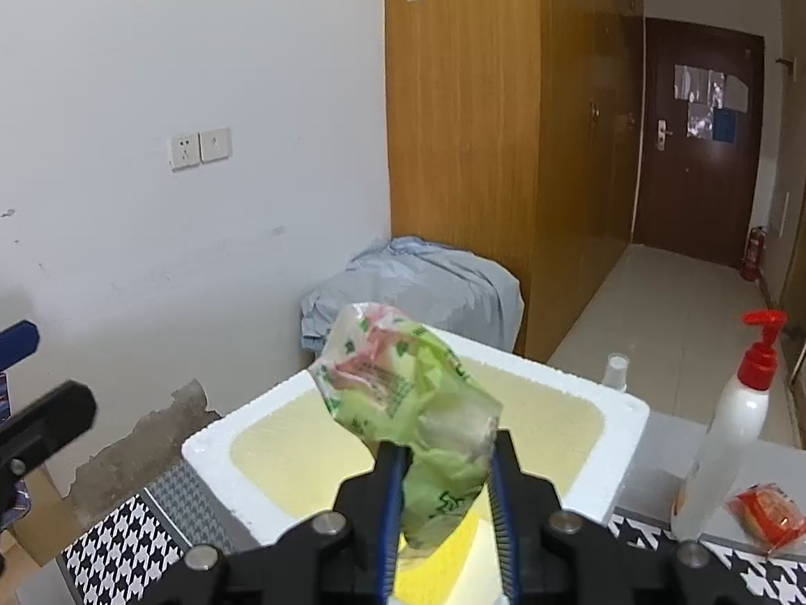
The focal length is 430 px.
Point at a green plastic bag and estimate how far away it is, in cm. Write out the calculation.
Pixel: (388, 380)
Edges: (364, 442), (477, 384)
Size in the image = √((477 − 364)² + (442 − 384)²) = 127 px
Actual size ≈ 3.5 cm
Depth = focal length × actual size ÷ size in the image = 430 × 3.5 ÷ 127 = 11.9 cm
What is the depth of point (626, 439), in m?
0.186
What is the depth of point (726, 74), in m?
2.401
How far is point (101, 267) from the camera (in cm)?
74.3
